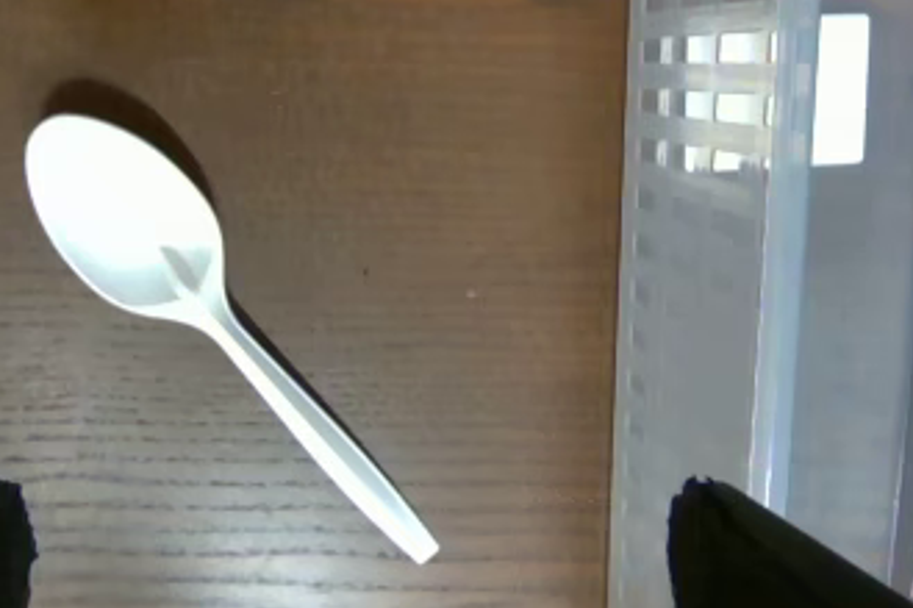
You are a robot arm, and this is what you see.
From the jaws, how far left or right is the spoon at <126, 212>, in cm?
left 5.5
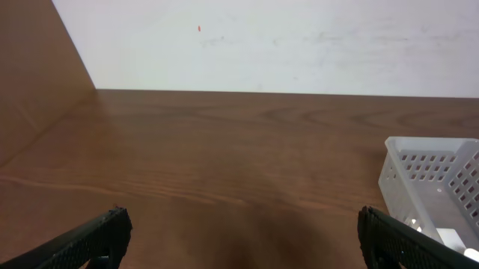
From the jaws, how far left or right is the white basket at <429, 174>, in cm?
right 29.6
